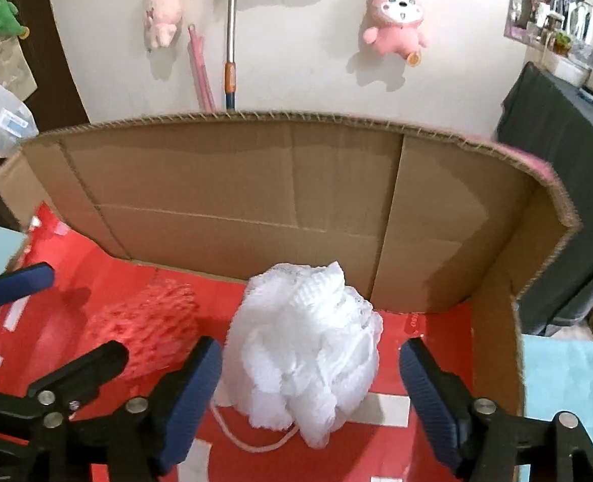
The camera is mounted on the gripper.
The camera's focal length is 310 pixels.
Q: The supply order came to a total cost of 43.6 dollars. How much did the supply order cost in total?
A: 43.6 dollars
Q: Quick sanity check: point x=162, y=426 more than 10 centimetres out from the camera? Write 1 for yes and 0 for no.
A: 0
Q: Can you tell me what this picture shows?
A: A robot gripper reaches into an open cardboard box with a red-lined bottom, where a white mesh loofah sits near a bumpy red item.
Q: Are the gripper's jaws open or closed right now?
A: They are open
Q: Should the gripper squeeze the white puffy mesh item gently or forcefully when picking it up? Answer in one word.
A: Gently
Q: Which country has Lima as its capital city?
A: Peru
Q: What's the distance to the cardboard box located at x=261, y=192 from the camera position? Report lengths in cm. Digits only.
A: 15.9
